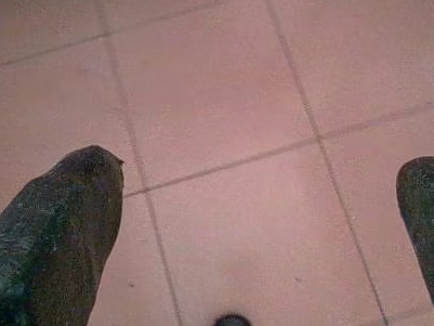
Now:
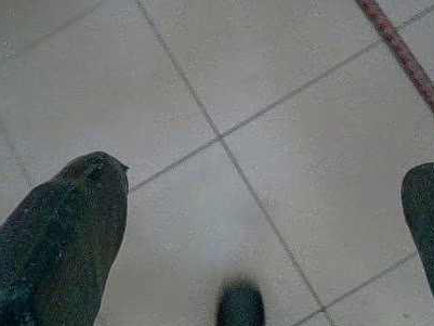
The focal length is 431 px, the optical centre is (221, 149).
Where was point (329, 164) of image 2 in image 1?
hidden
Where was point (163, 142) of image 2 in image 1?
[265, 131]
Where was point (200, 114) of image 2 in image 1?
[305, 114]
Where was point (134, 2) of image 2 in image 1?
[265, 4]
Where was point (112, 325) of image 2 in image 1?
[178, 287]
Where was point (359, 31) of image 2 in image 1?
out of view
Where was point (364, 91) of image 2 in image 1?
out of view
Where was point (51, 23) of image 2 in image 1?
[186, 3]
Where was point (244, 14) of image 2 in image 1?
[362, 38]
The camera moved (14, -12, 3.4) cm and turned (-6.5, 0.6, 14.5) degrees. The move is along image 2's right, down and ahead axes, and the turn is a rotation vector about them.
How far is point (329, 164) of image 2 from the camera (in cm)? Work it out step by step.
In image 1: hidden, so can't triangulate
Estimated depth: about 67.2 cm
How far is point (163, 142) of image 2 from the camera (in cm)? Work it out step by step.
In image 1: (265, 131)
Lens distortion: small
With the camera's turn undone = (265, 131) rotated by (6.5, -0.6, -14.5) degrees = (249, 72)
Shift in x = 249 - 163 = 86 px
Pixels from centre = 249 - 221 = 28 px
Depth = (focal length * move right - pixels from centre * move ahead) / shift = (431 * 14 - 28 * 3.4) / 86 = (6034 - 95.2) / 86 = 5938.8 / 86 = 69.1 cm
